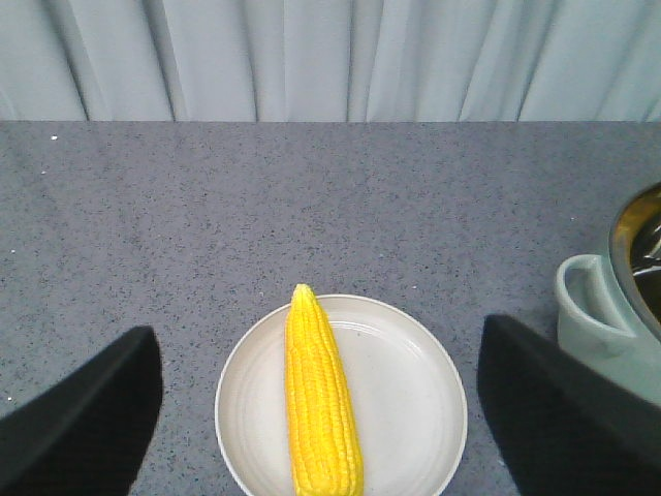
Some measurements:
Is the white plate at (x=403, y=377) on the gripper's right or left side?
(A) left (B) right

(B)

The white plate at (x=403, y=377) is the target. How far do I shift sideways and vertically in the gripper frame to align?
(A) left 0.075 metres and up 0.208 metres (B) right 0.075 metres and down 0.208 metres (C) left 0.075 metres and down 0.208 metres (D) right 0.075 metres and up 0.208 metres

(B)

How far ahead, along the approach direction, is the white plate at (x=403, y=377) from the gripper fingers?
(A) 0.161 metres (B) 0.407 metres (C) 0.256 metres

(C)

